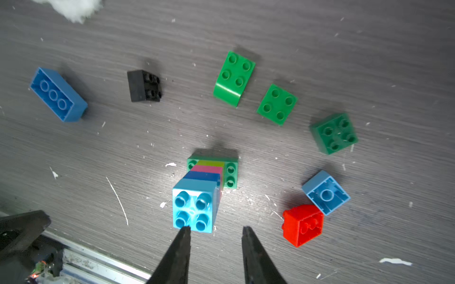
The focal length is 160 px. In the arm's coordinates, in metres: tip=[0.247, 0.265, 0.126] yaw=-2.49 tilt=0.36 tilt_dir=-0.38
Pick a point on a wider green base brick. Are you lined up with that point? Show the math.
Wider green base brick: pixel (231, 173)
Going straight down, the gripper lands at: (236, 175)
Gap right in the image ≈ -0.005 m
Gap up in the image ≈ 0.003 m
Image right, in the arm's axes = (cos(yaw), sin(yaw)) = (cos(-2.49), sin(-2.49)) = (-0.795, -0.606)
Image up, in the arm's axes = (-sin(yaw), cos(yaw)) = (0.606, -0.795)
Move = gap right × image right + gap up × image up = -0.005 × (-0.795, -0.606) + 0.003 × (0.606, -0.795) = (0.006, 0.001) m
Goal = tip + move = (0.247, 0.265) + (0.006, 0.001) = (0.253, 0.266) m
Distance to move = √(0.006² + 0.001²) = 0.006 m
Lined up (within 0.02 m)? 0.006 < 0.02, so yes
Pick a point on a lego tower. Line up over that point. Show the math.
Lego tower: pixel (194, 206)
Going straight down, the gripper lands at: (236, 175)
Gap right in the image ≈ -0.024 m
Gap up in the image ≈ 0.003 m
Image right, in the arm's axes = (cos(yaw), sin(yaw)) = (cos(-2.49), sin(-2.49)) = (-0.795, -0.606)
Image up, in the arm's axes = (-sin(yaw), cos(yaw)) = (0.606, -0.795)
Move = gap right × image right + gap up × image up = -0.024 × (-0.795, -0.606) + 0.003 × (0.606, -0.795) = (0.021, 0.012) m
Goal = tip + move = (0.247, 0.265) + (0.021, 0.012) = (0.268, 0.277) m
Distance to move = √(0.021² + 0.012²) = 0.024 m
Lined up before moving (within 0.02 m)? 0.024 ≥ 0.02, so no
